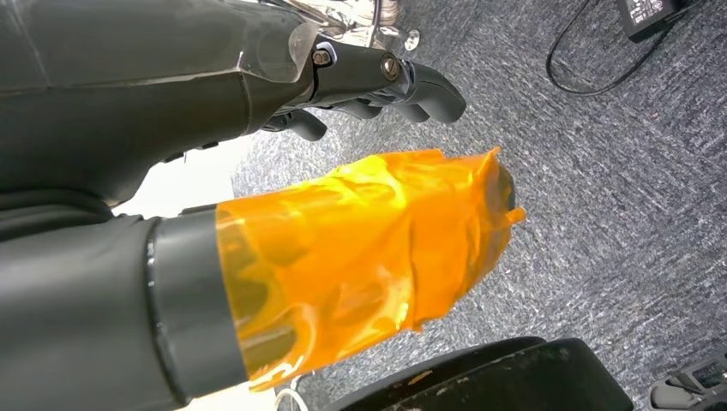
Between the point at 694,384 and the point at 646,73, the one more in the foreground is the point at 694,384.
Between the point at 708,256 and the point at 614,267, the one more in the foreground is the point at 708,256.
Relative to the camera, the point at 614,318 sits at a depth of 46.3 cm.
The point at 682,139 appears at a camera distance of 43.0 cm.
